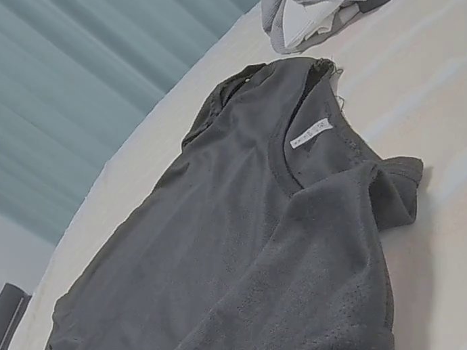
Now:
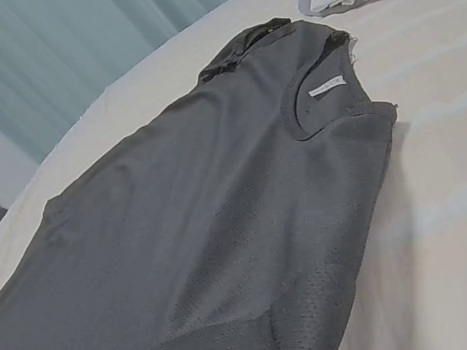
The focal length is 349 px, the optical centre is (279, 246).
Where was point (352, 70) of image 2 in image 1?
[339, 111]
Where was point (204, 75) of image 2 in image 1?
[186, 143]
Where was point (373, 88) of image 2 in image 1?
[377, 135]
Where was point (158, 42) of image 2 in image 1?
[147, 107]
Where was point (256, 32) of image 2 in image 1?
[231, 85]
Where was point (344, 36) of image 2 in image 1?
[327, 66]
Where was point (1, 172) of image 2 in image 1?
[21, 259]
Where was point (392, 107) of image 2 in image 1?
[415, 166]
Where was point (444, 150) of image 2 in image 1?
out of view
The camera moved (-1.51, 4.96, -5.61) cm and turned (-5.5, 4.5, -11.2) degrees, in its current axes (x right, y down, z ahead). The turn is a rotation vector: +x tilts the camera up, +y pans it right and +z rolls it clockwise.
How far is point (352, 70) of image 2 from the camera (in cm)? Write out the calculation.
Same point in image 1: (339, 111)
Lens distortion: too large to triangulate
Depth ≈ 27.8 cm
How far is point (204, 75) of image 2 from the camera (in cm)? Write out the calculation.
Same point in image 1: (186, 143)
Lens distortion: too large to triangulate
Depth ≈ 47.7 cm
